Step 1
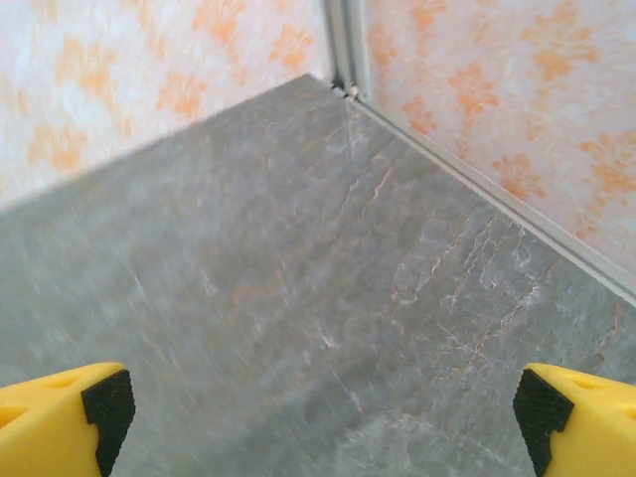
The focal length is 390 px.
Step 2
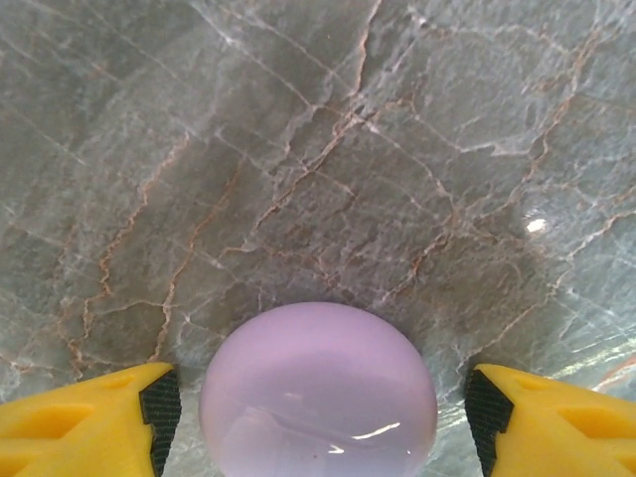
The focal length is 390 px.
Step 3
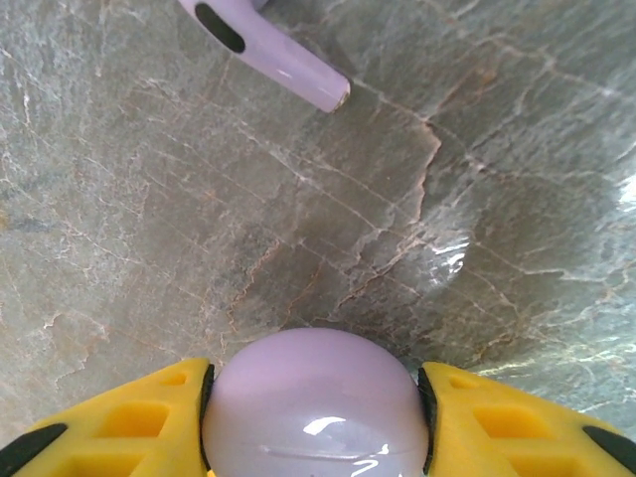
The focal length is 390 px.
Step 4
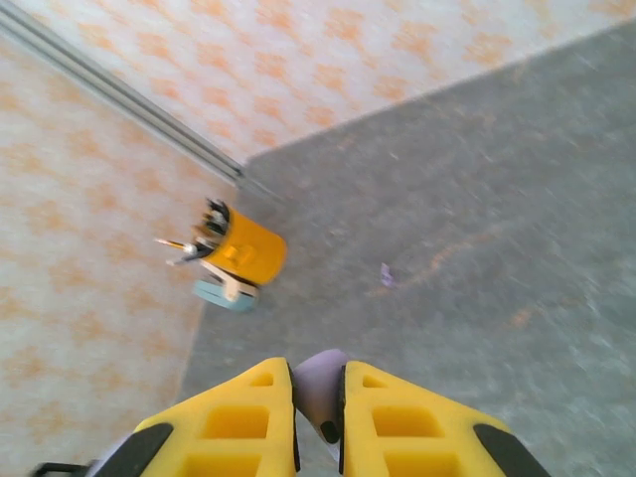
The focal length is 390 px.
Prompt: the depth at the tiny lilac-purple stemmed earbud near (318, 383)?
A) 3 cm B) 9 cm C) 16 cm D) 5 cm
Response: B

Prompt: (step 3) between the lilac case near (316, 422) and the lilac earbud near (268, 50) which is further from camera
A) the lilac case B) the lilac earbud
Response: A

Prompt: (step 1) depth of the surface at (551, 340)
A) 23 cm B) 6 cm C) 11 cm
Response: A

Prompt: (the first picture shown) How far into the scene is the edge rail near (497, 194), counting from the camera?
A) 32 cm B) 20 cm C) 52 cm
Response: A

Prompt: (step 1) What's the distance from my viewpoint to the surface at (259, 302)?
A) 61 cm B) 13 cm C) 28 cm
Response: C

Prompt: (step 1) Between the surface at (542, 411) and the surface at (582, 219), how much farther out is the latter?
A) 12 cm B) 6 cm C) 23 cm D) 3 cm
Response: C

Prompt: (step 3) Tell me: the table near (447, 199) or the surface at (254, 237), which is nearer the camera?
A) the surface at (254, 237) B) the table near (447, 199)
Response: B

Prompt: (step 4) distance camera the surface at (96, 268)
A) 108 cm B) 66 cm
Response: B

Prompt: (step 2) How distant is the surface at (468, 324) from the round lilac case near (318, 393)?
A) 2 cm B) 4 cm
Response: B

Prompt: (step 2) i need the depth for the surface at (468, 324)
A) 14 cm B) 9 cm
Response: B

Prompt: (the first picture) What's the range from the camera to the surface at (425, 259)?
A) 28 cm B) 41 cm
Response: A

